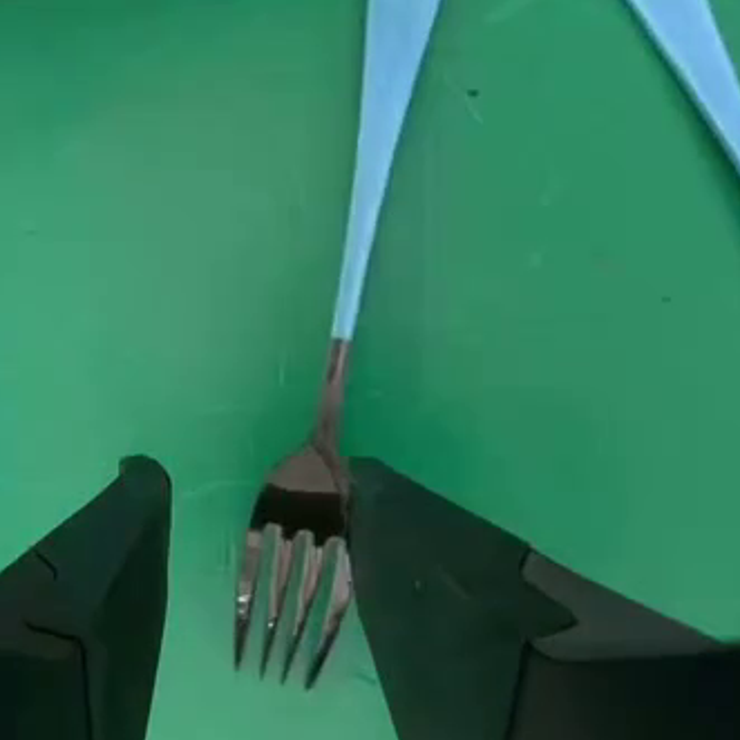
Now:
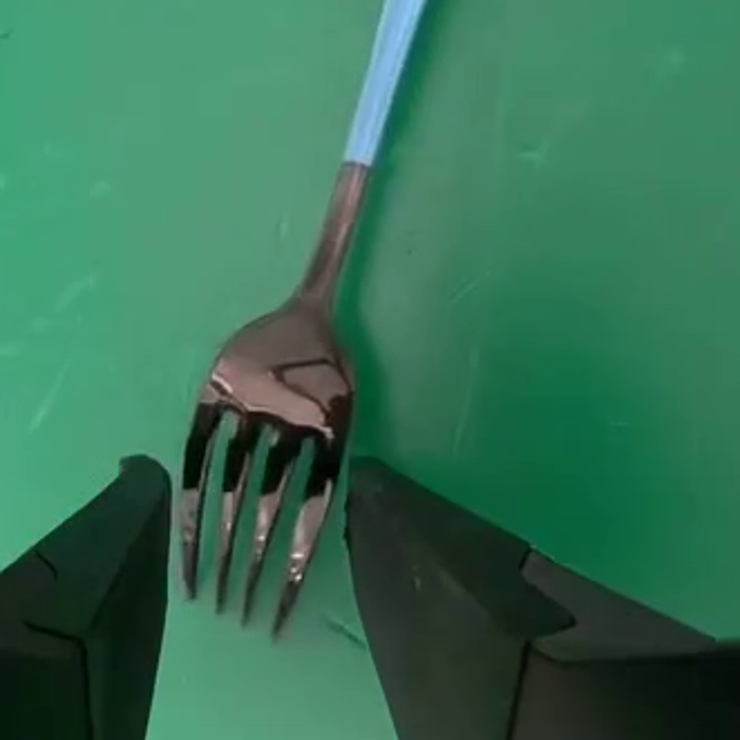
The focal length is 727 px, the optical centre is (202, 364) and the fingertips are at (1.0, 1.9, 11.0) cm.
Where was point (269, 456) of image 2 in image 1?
[301, 562]
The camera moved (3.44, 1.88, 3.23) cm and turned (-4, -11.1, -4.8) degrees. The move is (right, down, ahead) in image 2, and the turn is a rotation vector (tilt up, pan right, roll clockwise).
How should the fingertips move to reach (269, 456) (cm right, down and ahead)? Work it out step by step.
In image 1: (301, 562)
Lens distortion: small
Without the rotation = (301, 562) rotated by (4, 11.1, 4.8) degrees = (431, 530)
Disparity in x = 431 - 269 = 162 px
Pixels from centre = 431 - 202 = 229 px
Depth = (focal length * move right - pixels from centre * move ahead) / disparity = (727 * 3.44 - 229 * 3.23) / 162 = (2500.88 - 739.67) / 162 = 1761.21 / 162 = 10.9 cm
Right of the camera = (x - centre x) * depth / focal length = (269 - 202) * 10.9 / 727 = 1.0 cm
Down from the camera = (y - centre y) * depth / focal length = (456 - 364) * 10.9 / 727 = 1.4 cm
From the fingertips = (right, down, depth) - fingertips = (1.0, 1.4, 10.9) - (1.0, 1.9, 11.0) = (0.0, -0.5, -0.1) cm
Between the fingers? yes
